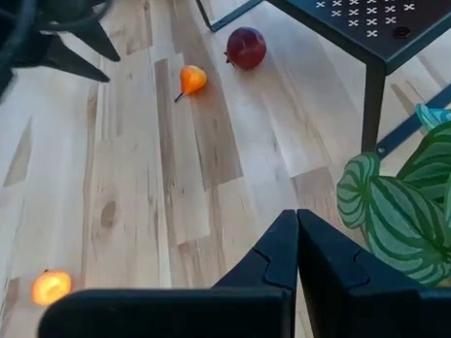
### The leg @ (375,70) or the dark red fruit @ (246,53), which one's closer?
That would be the leg.

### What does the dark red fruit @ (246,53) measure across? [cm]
4.5 cm or so.

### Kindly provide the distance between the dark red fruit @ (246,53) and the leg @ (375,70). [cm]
It's about 21.9 cm.

